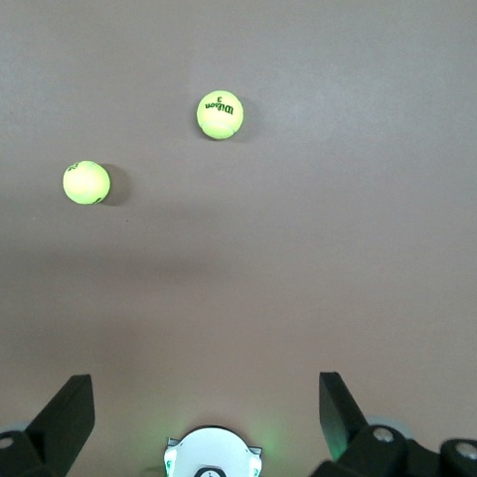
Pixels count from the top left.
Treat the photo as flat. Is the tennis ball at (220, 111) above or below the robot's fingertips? above
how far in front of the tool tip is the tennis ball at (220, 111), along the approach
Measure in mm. 404 millimetres
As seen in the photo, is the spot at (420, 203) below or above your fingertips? above
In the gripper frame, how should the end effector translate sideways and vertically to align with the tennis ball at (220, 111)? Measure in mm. 2 millimetres left and 196 millimetres up
